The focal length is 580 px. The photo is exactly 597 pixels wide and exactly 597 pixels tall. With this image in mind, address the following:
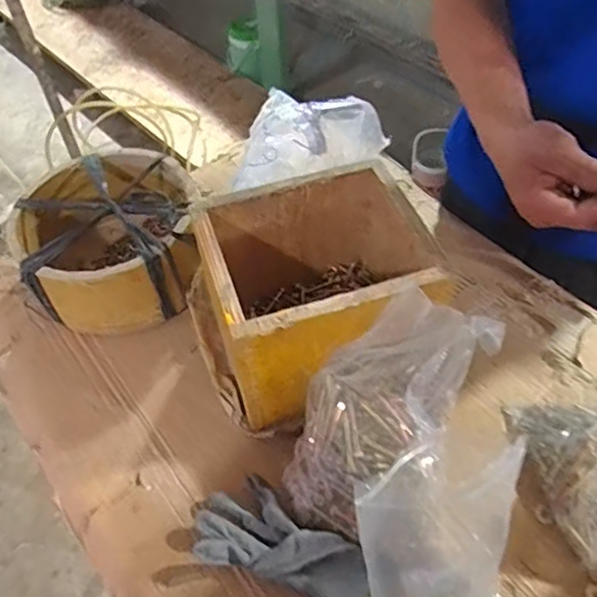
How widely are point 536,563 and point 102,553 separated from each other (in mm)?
408

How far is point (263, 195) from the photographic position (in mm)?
595

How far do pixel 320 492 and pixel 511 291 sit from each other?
1.236 ft

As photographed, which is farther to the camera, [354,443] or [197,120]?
[197,120]

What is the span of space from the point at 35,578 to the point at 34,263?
100.4cm

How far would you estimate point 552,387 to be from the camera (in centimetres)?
64.1

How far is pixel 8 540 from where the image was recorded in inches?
53.68

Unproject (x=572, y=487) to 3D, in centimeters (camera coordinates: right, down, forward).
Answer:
(25.9, 17.9, 54.4)

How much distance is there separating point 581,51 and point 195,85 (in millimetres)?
2321

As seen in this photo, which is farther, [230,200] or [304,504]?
[230,200]

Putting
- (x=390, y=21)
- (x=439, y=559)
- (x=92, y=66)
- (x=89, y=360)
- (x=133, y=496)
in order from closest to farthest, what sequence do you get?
1. (x=439, y=559)
2. (x=133, y=496)
3. (x=89, y=360)
4. (x=390, y=21)
5. (x=92, y=66)

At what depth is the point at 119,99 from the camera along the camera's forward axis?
7.843ft

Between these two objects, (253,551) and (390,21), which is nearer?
(253,551)

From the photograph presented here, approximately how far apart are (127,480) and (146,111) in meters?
2.018

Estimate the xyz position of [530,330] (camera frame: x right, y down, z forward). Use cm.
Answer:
(27.7, 3.8, 68.9)

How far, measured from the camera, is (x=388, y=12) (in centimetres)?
181.1

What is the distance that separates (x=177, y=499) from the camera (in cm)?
56.8

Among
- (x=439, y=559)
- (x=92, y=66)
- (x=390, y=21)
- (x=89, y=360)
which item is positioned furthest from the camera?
(x=92, y=66)

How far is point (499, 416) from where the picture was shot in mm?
620

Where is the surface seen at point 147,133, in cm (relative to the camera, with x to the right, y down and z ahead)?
(-60.9, -66.8, 234.6)

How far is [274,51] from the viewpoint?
2368 mm

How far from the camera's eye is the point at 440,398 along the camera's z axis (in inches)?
21.68

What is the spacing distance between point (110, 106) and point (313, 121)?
1.821 metres
